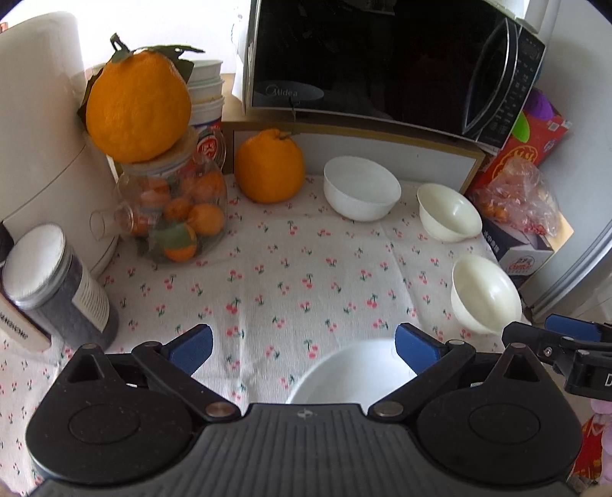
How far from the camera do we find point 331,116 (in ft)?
1.353

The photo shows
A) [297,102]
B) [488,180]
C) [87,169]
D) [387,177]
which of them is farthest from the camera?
[488,180]

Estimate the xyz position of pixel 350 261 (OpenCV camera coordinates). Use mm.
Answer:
(56, 2, 337)

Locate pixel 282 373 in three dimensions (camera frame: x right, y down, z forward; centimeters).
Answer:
(-1.9, 10.3, 24.2)

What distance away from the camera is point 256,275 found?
12.01 inches

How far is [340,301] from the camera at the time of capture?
0.301 metres

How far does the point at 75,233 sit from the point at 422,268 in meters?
0.392

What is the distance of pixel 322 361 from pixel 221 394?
0.304 feet

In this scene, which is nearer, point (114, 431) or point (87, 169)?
point (114, 431)

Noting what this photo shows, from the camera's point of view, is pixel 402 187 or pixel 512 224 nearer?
pixel 402 187

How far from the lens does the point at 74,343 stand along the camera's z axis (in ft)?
0.618

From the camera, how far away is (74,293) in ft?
0.543

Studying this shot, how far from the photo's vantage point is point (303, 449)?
47 millimetres

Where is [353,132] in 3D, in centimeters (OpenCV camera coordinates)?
(7.7, -19.8, 40.8)

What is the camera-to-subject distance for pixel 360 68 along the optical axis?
291mm

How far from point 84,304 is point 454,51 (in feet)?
1.673

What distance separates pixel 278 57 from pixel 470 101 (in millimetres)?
293

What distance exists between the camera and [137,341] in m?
0.234

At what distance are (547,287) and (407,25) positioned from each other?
0.798 meters

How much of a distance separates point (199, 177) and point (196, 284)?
0.110m

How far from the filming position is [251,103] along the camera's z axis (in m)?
0.307

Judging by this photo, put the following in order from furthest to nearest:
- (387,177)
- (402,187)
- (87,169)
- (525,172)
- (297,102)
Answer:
(525,172), (402,187), (387,177), (297,102), (87,169)
